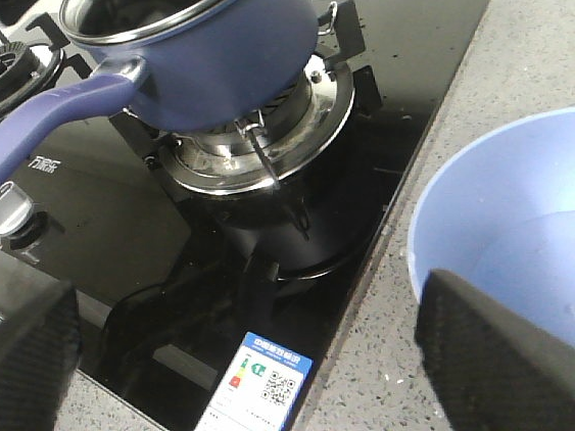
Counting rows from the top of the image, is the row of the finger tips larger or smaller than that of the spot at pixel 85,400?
Smaller.
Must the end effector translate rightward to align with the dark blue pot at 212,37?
No.
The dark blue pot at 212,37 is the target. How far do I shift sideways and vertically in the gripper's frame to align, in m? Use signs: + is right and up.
[-0.020, 0.044]
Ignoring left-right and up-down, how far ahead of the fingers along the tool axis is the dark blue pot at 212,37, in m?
0.200
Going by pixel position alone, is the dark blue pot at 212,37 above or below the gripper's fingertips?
Above.
